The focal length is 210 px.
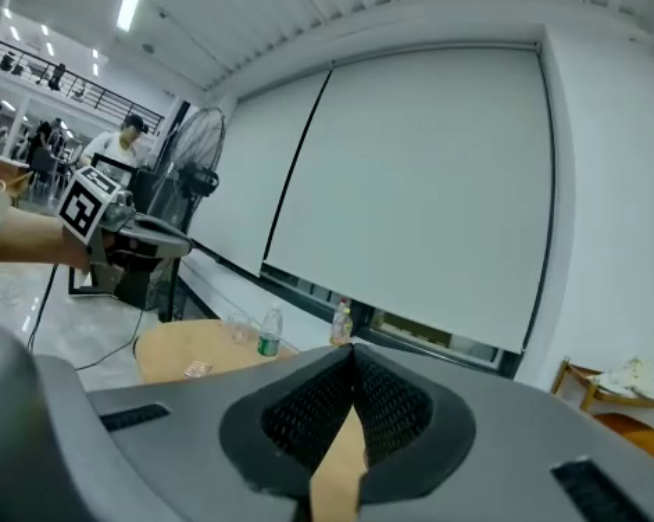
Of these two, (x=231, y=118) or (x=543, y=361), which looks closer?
(x=543, y=361)

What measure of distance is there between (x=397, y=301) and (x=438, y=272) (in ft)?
0.857

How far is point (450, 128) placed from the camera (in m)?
0.953

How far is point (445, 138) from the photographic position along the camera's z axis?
3.185ft

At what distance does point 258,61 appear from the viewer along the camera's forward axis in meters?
1.828

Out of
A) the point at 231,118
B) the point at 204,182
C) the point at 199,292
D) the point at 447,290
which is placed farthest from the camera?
the point at 231,118

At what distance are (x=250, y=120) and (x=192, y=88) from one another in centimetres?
202.6

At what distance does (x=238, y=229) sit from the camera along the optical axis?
1.971m

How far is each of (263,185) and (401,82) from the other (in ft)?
4.664

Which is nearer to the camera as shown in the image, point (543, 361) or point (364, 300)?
point (543, 361)

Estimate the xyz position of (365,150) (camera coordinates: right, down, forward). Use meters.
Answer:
(0.242, -0.728, 1.262)

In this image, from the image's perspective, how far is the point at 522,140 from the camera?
0.720 metres

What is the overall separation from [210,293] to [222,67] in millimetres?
3102

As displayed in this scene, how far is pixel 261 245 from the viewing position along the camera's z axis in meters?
1.736

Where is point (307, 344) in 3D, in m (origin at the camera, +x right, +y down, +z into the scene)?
(-0.132, 0.538, 1.324)

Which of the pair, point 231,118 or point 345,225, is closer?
point 345,225

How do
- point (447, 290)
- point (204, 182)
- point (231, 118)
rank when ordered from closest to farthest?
point (447, 290), point (204, 182), point (231, 118)

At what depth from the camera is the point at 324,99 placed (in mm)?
1553

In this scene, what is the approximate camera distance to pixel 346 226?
1.289 meters

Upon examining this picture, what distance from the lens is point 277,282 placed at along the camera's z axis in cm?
176.4

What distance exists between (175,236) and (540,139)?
151.9 centimetres

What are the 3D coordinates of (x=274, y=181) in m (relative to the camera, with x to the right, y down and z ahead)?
(-0.467, -0.680, 1.745)

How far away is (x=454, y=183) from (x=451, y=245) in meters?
0.333
